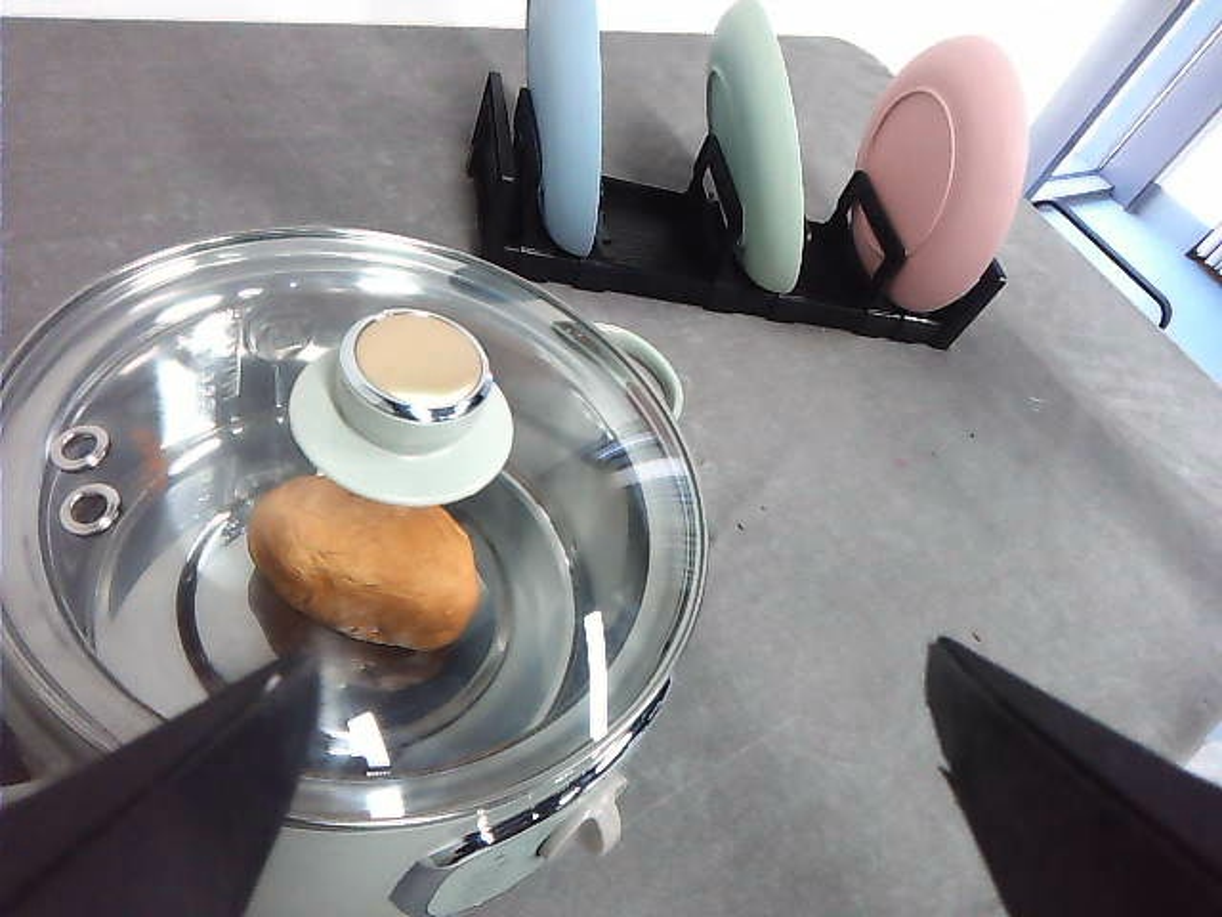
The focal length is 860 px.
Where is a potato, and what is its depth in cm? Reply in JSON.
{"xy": [379, 572], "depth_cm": 32.7}
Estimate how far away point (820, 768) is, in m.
0.46
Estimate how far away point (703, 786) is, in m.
0.43
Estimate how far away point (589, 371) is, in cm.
38.7
